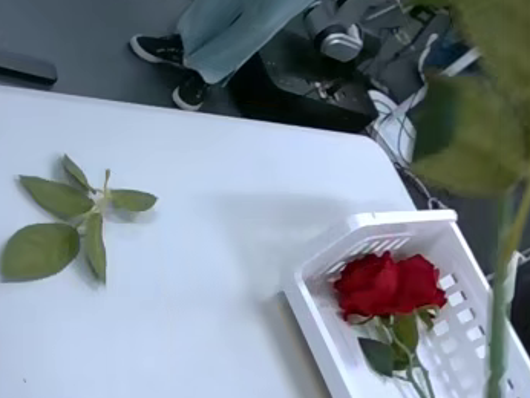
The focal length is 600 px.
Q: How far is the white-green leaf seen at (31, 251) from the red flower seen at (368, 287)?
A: 34.6 cm.
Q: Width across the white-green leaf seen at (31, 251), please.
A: 5.5 cm.
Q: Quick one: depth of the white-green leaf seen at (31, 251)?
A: 45.5 cm.
